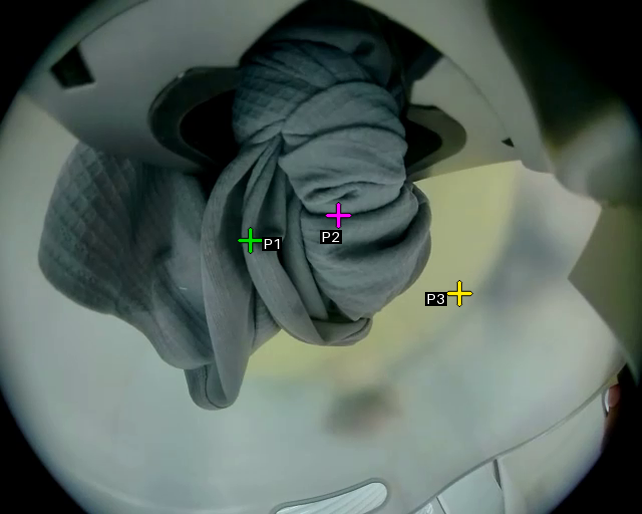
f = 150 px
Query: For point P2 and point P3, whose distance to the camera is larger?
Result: It would be point P3.
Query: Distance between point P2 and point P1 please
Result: I get 39 millimeters.
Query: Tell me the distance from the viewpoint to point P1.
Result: Around 62 millimeters.
